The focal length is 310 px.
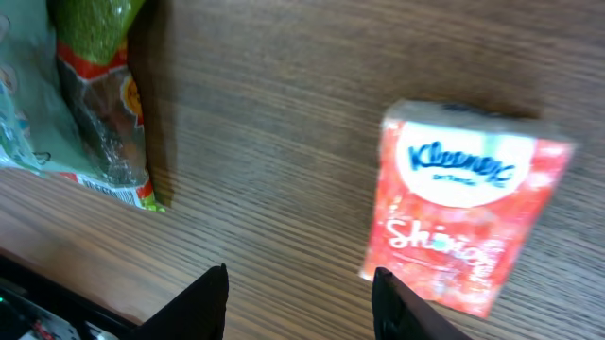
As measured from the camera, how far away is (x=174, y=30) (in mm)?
138

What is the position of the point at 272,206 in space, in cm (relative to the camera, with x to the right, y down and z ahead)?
(-1.5, 2.0, 16.9)

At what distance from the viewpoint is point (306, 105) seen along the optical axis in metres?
0.133

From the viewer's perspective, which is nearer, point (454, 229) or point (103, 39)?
point (454, 229)

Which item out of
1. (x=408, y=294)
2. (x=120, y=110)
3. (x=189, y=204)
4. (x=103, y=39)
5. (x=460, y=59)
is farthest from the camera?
(x=189, y=204)

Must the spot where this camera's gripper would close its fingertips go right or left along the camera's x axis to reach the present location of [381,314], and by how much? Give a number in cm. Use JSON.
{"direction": "right", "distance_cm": 2.3}

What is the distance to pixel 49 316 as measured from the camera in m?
0.323

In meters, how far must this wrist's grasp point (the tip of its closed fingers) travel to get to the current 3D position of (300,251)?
0.086

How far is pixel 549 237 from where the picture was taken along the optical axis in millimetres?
123

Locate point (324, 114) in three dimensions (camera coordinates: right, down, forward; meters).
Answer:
(0.011, -0.024, 0.133)

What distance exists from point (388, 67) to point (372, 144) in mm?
32

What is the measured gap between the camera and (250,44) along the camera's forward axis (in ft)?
0.424

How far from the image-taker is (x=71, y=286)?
338mm

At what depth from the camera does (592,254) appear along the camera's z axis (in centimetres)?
12.0

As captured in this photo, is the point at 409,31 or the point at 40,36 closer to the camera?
the point at 409,31

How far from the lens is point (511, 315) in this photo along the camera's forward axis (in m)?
0.148

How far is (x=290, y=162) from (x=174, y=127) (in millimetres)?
69

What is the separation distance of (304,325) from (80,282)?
0.854ft

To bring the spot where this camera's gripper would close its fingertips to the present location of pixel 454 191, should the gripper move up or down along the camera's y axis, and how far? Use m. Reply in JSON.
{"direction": "up", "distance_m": 0.028}

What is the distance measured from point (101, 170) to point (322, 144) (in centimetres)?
12.2

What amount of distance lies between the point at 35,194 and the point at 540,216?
1.164 feet

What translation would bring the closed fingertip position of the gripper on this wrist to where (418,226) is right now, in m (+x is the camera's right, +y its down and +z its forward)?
(0.043, -0.014, 0.016)

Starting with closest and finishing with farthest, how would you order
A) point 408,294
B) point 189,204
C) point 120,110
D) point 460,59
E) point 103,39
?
1. point 408,294
2. point 460,59
3. point 103,39
4. point 120,110
5. point 189,204

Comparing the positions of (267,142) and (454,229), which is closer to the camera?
(454,229)

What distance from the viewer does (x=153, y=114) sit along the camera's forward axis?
0.168 m

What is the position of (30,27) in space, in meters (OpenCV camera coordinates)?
(-0.111, -0.058, 0.125)

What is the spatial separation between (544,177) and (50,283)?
1.518 ft
